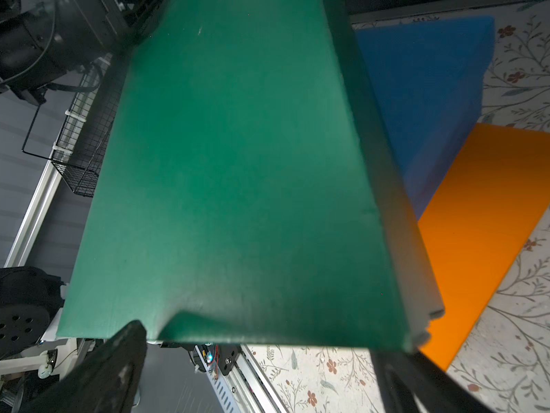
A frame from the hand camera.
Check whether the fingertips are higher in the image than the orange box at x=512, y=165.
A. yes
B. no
B
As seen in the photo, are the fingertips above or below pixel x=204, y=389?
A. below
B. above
B
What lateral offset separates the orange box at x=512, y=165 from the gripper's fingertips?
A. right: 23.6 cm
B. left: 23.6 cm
A
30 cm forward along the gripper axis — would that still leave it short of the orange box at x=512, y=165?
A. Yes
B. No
B
